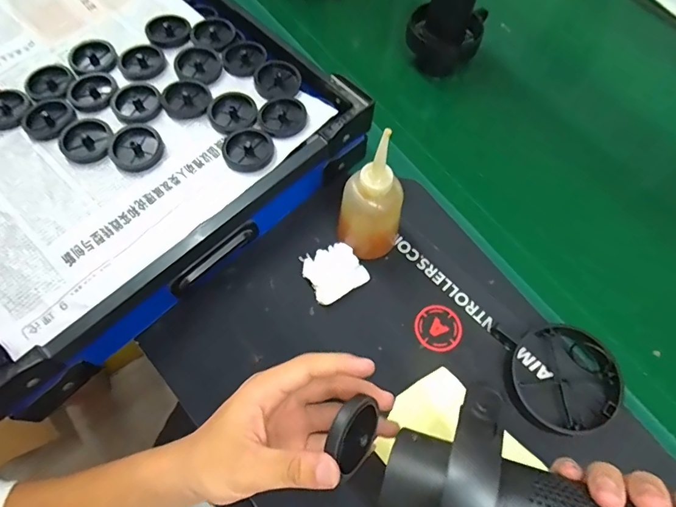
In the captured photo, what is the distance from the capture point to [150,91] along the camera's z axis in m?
0.513

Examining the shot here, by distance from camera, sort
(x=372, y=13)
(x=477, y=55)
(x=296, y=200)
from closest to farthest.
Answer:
(x=296, y=200) < (x=477, y=55) < (x=372, y=13)

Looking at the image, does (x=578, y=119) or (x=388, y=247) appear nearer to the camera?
(x=388, y=247)

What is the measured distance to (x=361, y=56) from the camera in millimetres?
1436

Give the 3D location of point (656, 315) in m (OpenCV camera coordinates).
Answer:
(0.480, 0.094, 0.658)

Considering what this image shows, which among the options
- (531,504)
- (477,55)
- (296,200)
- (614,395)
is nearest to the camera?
(531,504)

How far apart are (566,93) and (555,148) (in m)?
0.084

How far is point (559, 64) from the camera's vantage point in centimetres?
67.5

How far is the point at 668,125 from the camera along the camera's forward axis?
0.665 meters

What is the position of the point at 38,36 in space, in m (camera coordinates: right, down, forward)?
(-0.410, -0.297, 0.598)

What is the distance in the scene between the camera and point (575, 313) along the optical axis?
0.514 m

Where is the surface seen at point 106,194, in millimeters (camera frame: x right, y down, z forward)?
(-244, -63, 461)

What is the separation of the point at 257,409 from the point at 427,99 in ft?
1.913

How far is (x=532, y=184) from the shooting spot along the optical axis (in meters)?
0.721

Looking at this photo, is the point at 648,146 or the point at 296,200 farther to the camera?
the point at 648,146

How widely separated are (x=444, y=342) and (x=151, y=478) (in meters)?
0.286

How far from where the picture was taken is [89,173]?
47.2cm

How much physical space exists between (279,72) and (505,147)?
0.392 metres

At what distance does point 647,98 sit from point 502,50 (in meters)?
0.232

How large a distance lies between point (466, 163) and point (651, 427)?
1.467ft

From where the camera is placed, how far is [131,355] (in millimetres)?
1274

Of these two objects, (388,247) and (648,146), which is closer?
(388,247)

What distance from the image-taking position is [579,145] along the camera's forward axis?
0.700m
